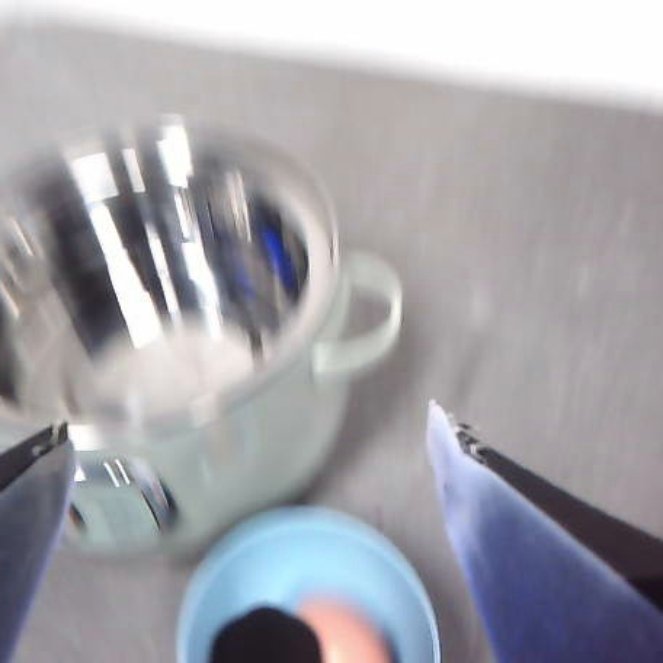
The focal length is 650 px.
1. Should the hand be moved left or right to match up with the orange-pink egg at [345, 627]?
right
2. Range to the orange-pink egg at [345, 627]?
324 mm
3. Along the gripper's own up/down axis, how far is the orange-pink egg at [345, 627] from the gripper's pointing line?
190 mm down
